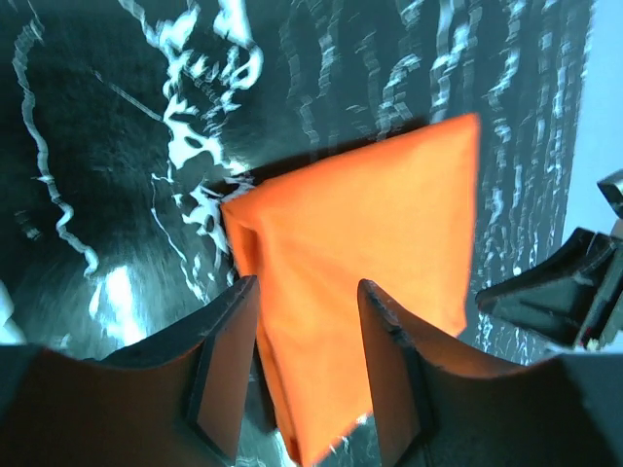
The lateral correction needed for the orange cloth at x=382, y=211 is to the right.
From the viewpoint of this photo, the orange cloth is 25.7 cm away.
